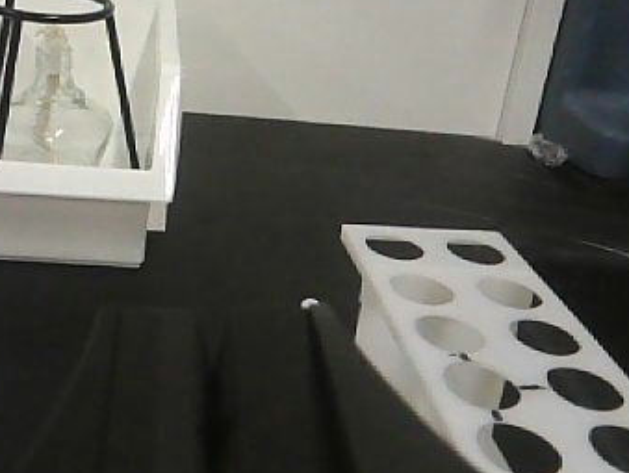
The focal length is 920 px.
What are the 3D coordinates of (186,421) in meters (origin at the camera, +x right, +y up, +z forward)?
(-0.012, -0.017, 0.088)

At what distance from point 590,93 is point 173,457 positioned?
73.5 cm

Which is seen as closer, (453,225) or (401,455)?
(401,455)

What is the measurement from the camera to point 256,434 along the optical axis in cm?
8.9

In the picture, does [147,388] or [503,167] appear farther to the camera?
[503,167]

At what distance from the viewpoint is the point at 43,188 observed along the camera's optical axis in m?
0.458

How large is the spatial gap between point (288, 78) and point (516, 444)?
525 millimetres

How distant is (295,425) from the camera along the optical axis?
91 mm

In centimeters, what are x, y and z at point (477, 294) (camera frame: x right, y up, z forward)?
(5.9, -2.1, 35.2)

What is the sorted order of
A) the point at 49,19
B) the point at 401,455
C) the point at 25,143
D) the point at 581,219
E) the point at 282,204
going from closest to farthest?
the point at 401,455, the point at 49,19, the point at 25,143, the point at 282,204, the point at 581,219

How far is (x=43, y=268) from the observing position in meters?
0.498

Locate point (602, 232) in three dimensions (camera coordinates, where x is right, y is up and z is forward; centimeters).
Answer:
(19.4, 0.4, 65.6)

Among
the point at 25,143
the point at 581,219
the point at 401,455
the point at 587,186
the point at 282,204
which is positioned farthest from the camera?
the point at 587,186

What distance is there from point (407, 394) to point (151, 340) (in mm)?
233

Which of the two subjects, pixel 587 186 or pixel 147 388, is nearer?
pixel 147 388

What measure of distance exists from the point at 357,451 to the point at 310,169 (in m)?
0.602

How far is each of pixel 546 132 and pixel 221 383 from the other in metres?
0.711

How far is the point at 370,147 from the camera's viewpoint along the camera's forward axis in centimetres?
74.3

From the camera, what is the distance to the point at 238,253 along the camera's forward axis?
548 millimetres

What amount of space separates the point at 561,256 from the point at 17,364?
0.360 metres

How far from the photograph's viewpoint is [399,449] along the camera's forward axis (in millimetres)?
84

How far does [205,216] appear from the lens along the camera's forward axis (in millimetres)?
586

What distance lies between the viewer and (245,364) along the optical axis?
100mm
